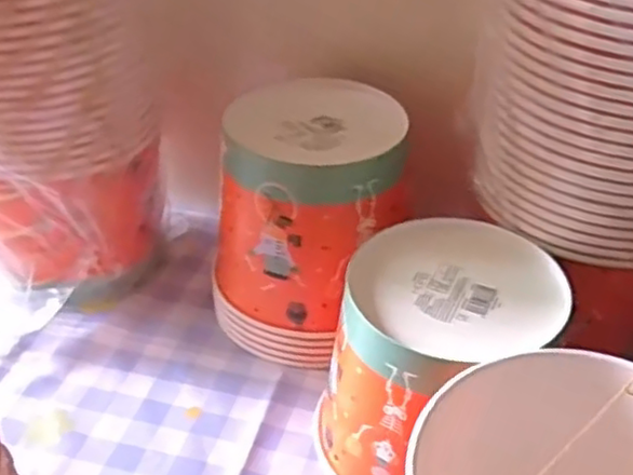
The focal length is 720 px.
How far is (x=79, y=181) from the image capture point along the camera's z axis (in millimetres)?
517

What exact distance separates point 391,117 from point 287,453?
9.69 inches

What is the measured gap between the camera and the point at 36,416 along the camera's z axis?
508 mm

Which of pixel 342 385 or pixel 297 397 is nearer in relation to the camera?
pixel 342 385

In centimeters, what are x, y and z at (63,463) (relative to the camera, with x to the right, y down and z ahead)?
(-16.8, 15.1, 47.6)

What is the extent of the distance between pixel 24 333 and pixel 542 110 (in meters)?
0.417

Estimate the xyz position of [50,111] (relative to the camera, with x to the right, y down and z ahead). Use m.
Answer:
(-0.171, -0.079, 0.485)

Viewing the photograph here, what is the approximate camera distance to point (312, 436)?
494 millimetres

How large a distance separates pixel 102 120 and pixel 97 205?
6.4cm

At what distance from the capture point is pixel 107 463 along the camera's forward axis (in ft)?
1.567

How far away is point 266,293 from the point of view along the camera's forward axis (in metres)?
0.525

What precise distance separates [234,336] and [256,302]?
0.049m

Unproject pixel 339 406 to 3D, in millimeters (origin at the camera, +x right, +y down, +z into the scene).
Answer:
(15, 106, 443)

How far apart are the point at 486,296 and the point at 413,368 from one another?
2.90 inches

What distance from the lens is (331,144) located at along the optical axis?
0.517 m

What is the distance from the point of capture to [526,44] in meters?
0.399

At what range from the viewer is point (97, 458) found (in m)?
0.481

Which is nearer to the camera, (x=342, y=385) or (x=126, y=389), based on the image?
(x=342, y=385)

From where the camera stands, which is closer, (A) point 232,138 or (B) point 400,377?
(B) point 400,377

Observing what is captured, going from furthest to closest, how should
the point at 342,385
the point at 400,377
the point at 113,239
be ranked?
the point at 113,239
the point at 342,385
the point at 400,377

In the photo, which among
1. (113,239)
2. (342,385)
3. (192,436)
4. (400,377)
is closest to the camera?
(400,377)

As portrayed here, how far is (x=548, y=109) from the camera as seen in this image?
40.6cm

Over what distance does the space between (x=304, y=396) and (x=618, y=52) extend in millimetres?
309
